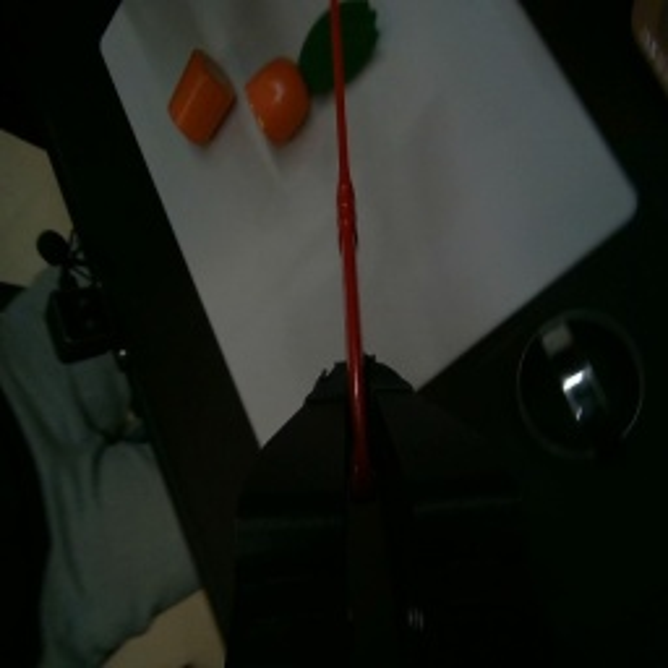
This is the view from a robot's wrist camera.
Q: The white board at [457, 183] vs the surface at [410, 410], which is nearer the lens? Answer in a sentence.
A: Between the white board at [457, 183] and the surface at [410, 410], the one that comes first in depth is the surface at [410, 410].
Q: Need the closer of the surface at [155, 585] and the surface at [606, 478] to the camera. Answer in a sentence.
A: Of the surface at [155, 585] and the surface at [606, 478], the one in front from the camera's view is the surface at [606, 478].
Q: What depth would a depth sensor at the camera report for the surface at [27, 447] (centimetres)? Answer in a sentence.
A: Judging by eye, the surface at [27, 447] is 49.5cm from the camera.
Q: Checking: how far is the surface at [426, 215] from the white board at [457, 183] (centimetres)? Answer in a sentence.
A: The Euclidean distance from the surface at [426, 215] to the white board at [457, 183] measures 2.2cm.
